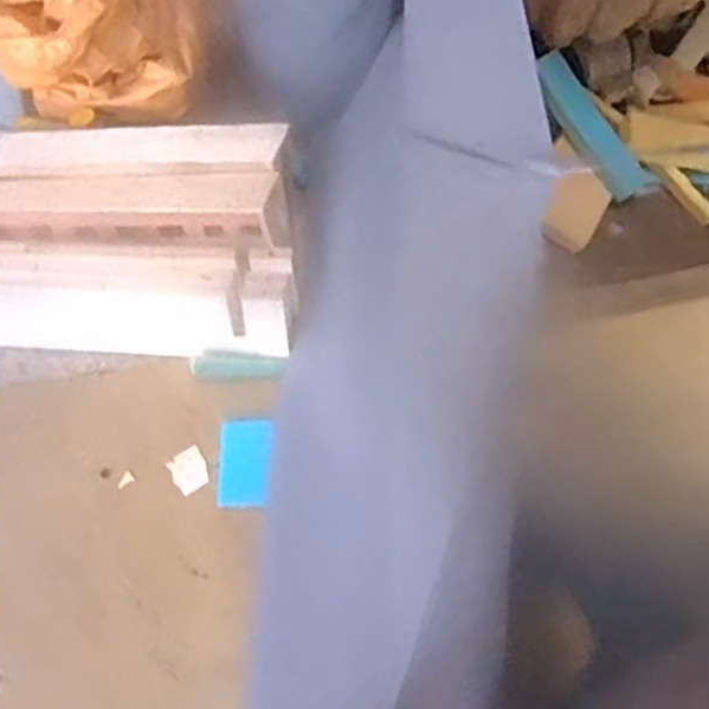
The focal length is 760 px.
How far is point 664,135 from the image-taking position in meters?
1.610

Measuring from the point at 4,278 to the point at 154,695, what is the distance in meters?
0.830

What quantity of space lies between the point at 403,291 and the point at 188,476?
56.1cm

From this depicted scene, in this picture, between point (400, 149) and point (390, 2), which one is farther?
point (400, 149)

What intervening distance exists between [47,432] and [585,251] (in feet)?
3.674

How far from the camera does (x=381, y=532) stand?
1.384 m

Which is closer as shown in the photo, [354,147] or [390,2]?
[390,2]

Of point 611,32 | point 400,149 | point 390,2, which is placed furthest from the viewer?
point 611,32

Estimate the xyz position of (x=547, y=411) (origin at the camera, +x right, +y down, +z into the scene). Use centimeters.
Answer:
(37.3, 11.1, 148.7)

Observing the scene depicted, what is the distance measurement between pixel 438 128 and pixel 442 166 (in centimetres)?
6.9

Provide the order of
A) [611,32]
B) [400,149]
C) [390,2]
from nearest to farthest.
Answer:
[390,2]
[400,149]
[611,32]

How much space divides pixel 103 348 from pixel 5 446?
277 millimetres

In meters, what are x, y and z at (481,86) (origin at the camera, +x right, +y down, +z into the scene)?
(0.227, -0.480, 1.376)

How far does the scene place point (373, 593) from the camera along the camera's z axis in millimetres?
1335

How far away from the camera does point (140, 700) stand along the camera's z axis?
1.360 metres

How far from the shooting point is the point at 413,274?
1.497 metres

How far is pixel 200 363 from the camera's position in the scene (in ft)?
5.031

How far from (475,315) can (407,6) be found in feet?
1.862

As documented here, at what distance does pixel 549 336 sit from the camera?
1498 mm

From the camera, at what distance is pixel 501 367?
1.482 meters

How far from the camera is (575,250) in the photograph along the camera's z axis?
1.475 m

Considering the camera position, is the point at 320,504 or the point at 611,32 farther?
the point at 611,32

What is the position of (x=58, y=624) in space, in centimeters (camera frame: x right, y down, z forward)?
(-53.5, 48.8, 135.4)
